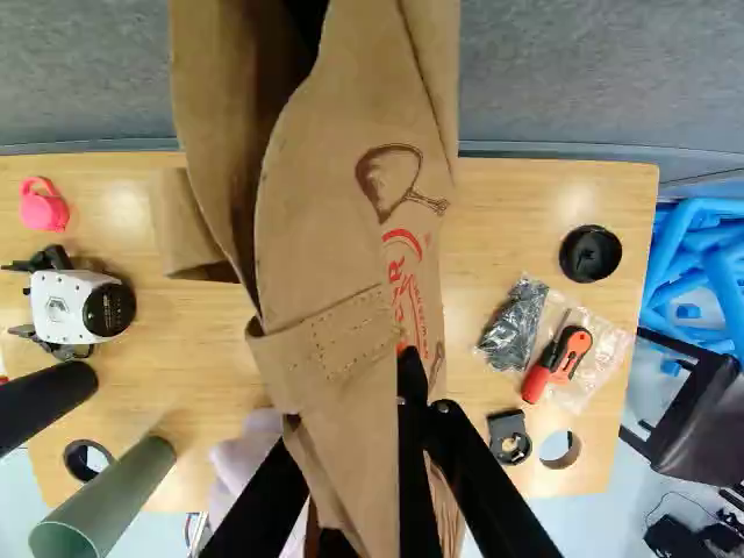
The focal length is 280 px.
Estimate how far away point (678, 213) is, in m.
1.00
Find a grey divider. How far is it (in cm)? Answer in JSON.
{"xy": [86, 526], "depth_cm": 30.6}
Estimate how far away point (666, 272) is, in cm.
101.1
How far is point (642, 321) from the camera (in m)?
1.05
